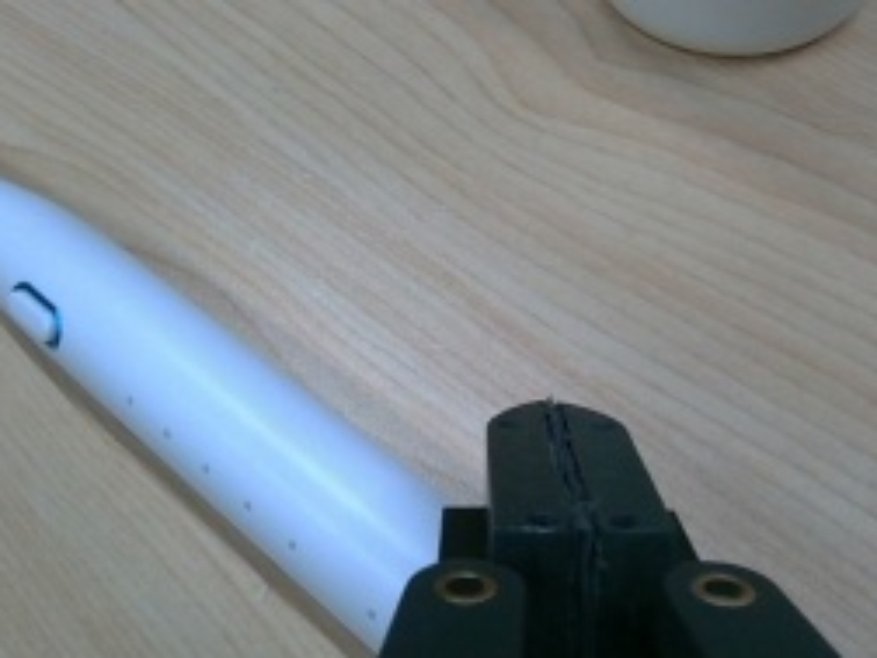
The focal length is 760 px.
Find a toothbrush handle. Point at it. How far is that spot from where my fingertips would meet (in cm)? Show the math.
Where the fingertips would meet: at (545, 461), depth ≈ 11.2 cm
Toothbrush handle: at (294, 478), depth ≈ 10.5 cm
Ahead = object depth − fingertip depth = 10.5 − 11.2 = -0.7 cm
Right of the fingertips ≈ -3.5 cm
Down from the fingertips ≈ 0.2 cm
Straight-line distance = √(ahead² + right² + down²) = √((-0.7)² + (-3.5)² + 0.2²) = 3.6 cm
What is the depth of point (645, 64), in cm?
18.5
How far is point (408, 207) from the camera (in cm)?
16.8
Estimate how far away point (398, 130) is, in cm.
17.9
